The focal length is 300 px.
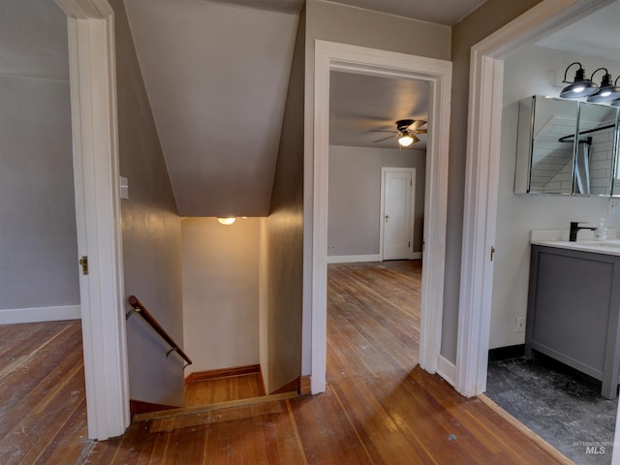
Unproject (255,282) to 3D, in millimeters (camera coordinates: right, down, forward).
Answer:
(-863, 787, 4707)

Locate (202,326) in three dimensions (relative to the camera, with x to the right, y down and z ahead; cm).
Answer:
(-161, 142, 448)

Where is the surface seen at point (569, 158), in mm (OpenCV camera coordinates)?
(2027, -580, 2334)

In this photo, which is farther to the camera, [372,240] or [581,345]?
[372,240]

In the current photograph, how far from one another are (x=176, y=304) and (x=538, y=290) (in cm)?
329

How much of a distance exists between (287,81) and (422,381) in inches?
87.9

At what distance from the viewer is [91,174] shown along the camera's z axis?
1344mm

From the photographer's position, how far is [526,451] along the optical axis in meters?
1.40

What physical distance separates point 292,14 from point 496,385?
2.75m

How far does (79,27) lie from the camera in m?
1.29

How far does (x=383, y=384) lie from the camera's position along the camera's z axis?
1962mm

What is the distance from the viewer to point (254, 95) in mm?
2131

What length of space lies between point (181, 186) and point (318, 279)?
1.80 metres

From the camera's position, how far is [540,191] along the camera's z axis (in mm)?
2227

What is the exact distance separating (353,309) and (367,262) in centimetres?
292

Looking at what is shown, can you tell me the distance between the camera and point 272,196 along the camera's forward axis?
122 inches

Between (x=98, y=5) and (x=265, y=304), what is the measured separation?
133 inches

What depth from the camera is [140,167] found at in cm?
183

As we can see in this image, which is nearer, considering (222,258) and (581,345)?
(581,345)

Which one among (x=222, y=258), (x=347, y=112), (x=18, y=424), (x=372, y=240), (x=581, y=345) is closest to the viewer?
(x=18, y=424)

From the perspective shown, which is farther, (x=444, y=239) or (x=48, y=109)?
(x=48, y=109)

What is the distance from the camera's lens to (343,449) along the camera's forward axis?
4.65 feet

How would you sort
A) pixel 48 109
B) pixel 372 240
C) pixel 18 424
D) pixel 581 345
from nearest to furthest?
pixel 18 424 → pixel 581 345 → pixel 48 109 → pixel 372 240
